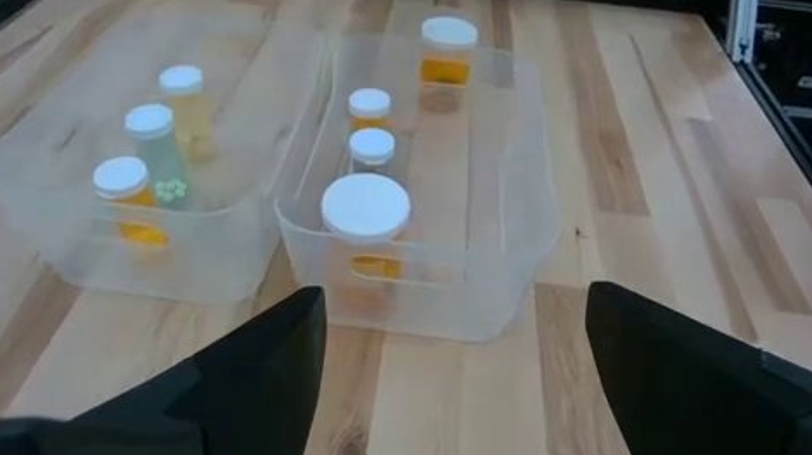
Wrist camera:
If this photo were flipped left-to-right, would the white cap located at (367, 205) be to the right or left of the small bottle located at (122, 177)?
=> left
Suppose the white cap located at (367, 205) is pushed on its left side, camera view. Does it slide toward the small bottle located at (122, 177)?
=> no
